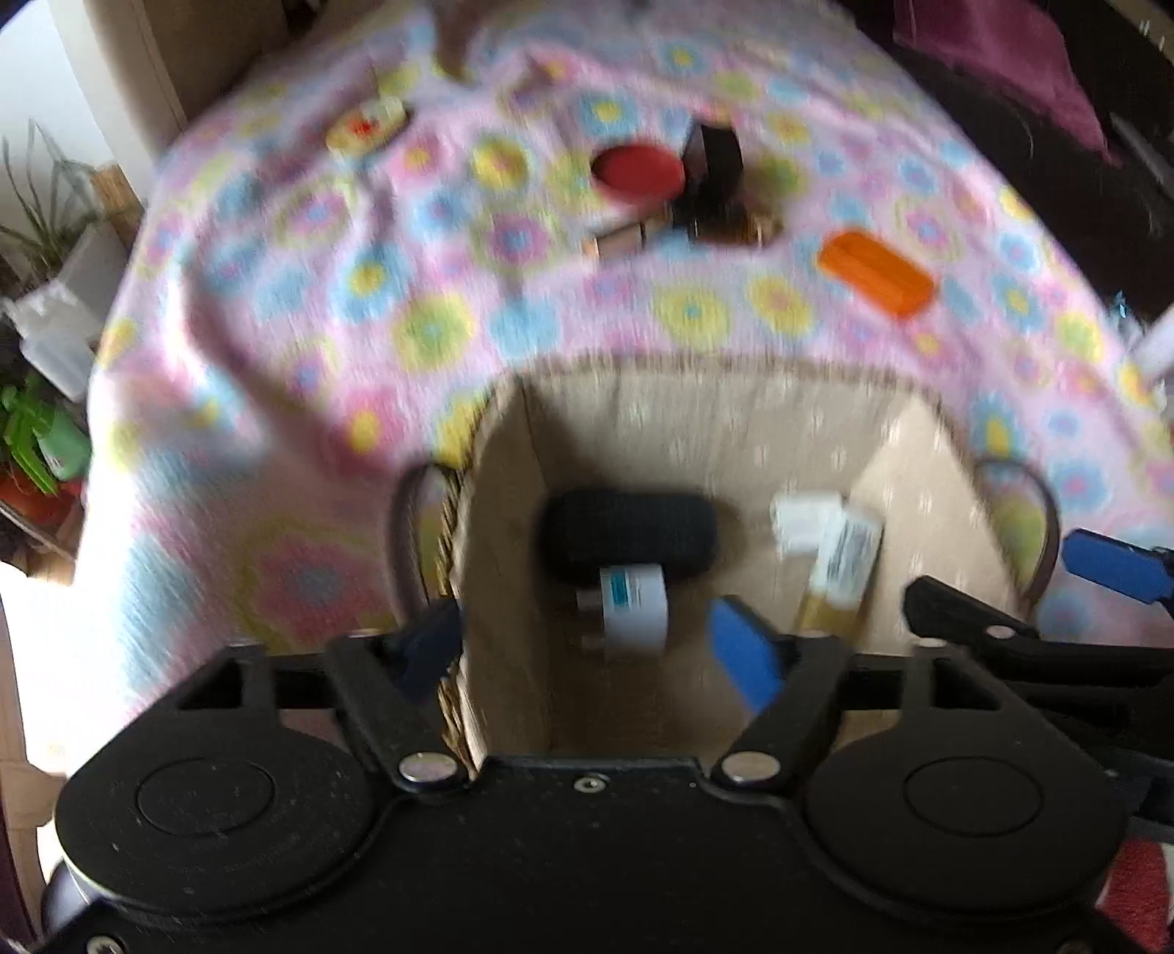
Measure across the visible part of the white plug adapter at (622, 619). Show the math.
True size ≈ 4.0 cm
Edge pixels: (620, 567), (625, 655)
Size in the image = √((625 − 620)² + (655 − 567)²) = 88 px
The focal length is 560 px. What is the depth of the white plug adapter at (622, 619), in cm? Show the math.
Distance = focal length × true size ÷ size in the image = 560 × 4.0 ÷ 88 = 25.5 cm
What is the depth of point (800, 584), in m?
0.281
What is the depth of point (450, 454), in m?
0.281
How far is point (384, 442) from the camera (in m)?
0.285
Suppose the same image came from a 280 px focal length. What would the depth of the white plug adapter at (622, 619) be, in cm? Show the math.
Distance = focal length × true size ÷ size in the image = 280 × 4.0 ÷ 88 = 12.7 cm
